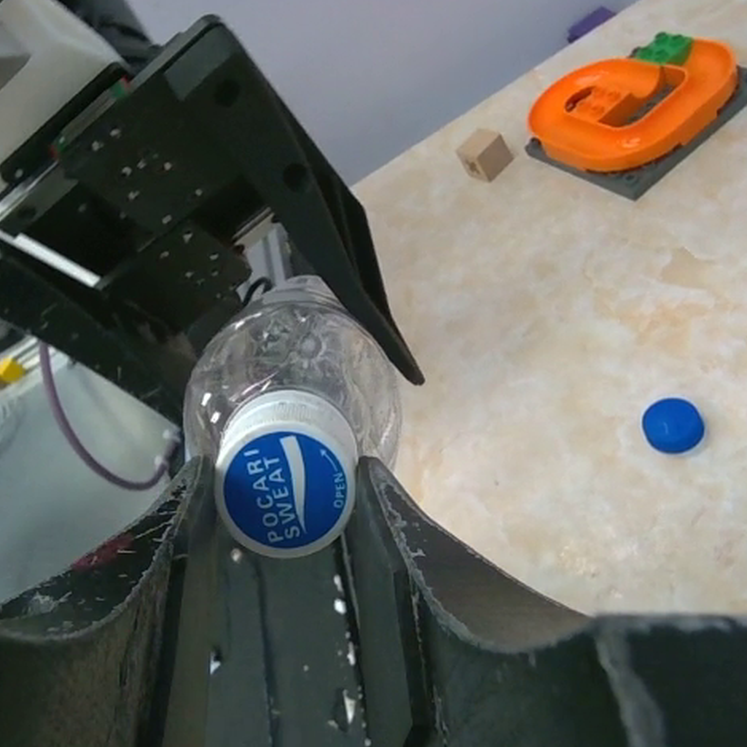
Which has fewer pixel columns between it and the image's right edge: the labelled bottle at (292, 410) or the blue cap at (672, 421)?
the blue cap
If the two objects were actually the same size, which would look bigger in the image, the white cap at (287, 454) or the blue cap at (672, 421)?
the white cap
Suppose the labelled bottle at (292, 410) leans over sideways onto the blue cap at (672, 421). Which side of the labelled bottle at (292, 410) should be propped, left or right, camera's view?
right
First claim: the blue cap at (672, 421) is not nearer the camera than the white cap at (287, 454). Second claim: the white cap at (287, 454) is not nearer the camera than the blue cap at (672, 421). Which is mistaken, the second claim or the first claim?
the second claim
